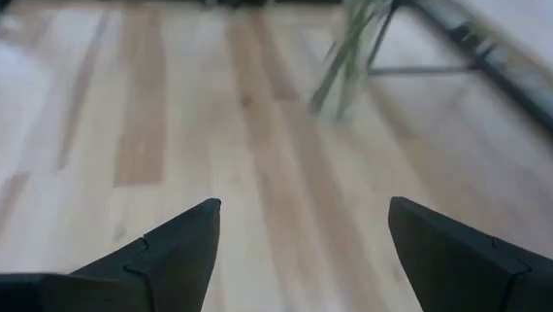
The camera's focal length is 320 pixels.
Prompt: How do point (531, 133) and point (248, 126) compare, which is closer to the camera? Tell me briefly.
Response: Point (248, 126) sits closer.

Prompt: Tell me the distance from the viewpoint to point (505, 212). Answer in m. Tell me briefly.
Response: 0.324 meters or so.

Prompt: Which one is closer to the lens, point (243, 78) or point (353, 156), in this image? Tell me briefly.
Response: Point (353, 156).

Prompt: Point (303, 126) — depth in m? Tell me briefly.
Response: The camera is 0.373 meters from point (303, 126).

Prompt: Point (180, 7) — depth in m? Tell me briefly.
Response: It's roughly 0.537 meters from the lens.

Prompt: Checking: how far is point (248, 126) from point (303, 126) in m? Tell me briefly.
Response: ~0.064 meters

